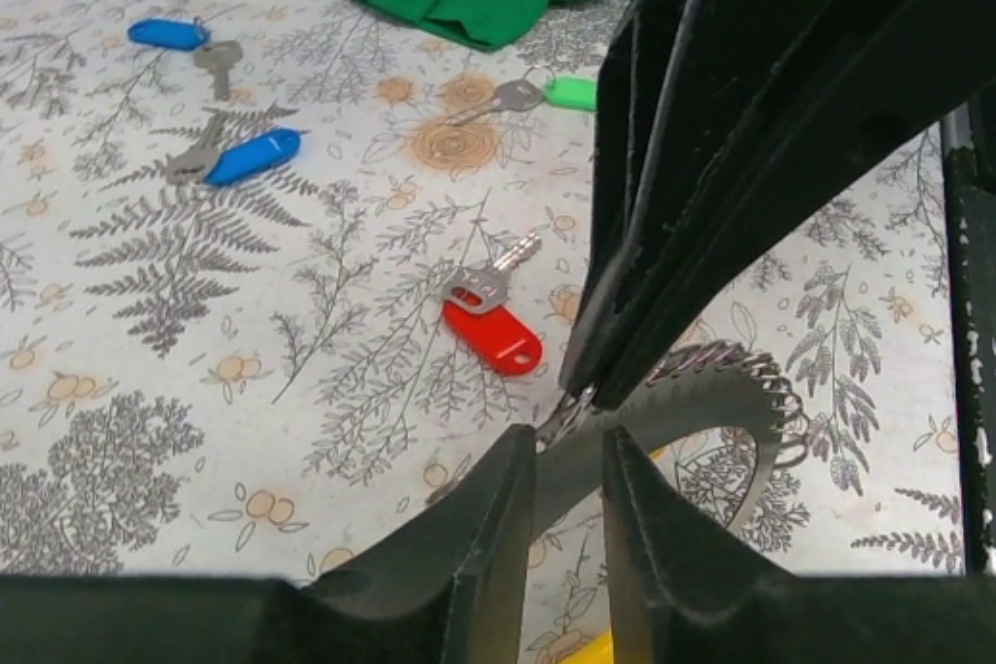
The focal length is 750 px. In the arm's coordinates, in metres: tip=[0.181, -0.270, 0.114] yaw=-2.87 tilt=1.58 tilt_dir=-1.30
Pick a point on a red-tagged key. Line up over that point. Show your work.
Red-tagged key: at (491, 328)
Going straight down, the gripper lands at: (563, 475)
Offset right in the image ≈ -0.028 m
Offset up in the image ≈ 0.111 m
Image right, in the arm's axes = (cos(yaw), sin(yaw)) = (cos(-2.87), sin(-2.87)) = (-0.963, -0.268)
Image up, in the arm's axes = (-sin(yaw), cos(yaw)) = (0.268, -0.963)
Move = offset right × image right + offset up × image up = -0.028 × (-0.963, -0.268) + 0.111 × (0.268, -0.963) = (0.057, -0.099) m
Target = tip + move = (0.181, -0.270) + (0.057, -0.099) = (0.238, -0.369) m
Length of the move = √(0.057² + (-0.099)²) = 0.114 m
Lined up before the move (within 0.02 m)? 0.114 ≥ 0.02, so no
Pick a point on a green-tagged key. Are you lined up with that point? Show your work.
Green-tagged key: at (541, 95)
Going straight down, the gripper lands at: (563, 475)
Offset right in the image ≈ -0.013 m
Offset up in the image ≈ 0.265 m
Image right, in the arm's axes = (cos(yaw), sin(yaw)) = (cos(-2.87), sin(-2.87)) = (-0.963, -0.268)
Image up, in the arm's axes = (-sin(yaw), cos(yaw)) = (0.268, -0.963)
Move = offset right × image right + offset up × image up = -0.013 × (-0.963, -0.268) + 0.265 × (0.268, -0.963) = (0.084, -0.252) m
Target = tip + move = (0.181, -0.270) + (0.084, -0.252) = (0.265, -0.522) m
Length of the move = √(0.084² + (-0.252)²) = 0.266 m
Lined up (within 0.02 m)? 0.266 ≥ 0.02, so no
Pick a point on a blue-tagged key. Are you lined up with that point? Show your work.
Blue-tagged key: at (166, 35)
Going straight down, the gripper lands at: (563, 475)
Offset right in the image ≈ -0.221 m
Offset up in the image ≈ 0.312 m
Image right, in the arm's axes = (cos(yaw), sin(yaw)) = (cos(-2.87), sin(-2.87)) = (-0.963, -0.268)
Image up, in the arm's axes = (-sin(yaw), cos(yaw)) = (0.268, -0.963)
Move = offset right × image right + offset up × image up = -0.221 × (-0.963, -0.268) + 0.312 × (0.268, -0.963) = (0.296, -0.241) m
Target = tip + move = (0.181, -0.270) + (0.296, -0.241) = (0.477, -0.511) m
Length of the move = √(0.296² + (-0.241)²) = 0.382 m
Lined up (within 0.02 m)? 0.382 ≥ 0.02, so no
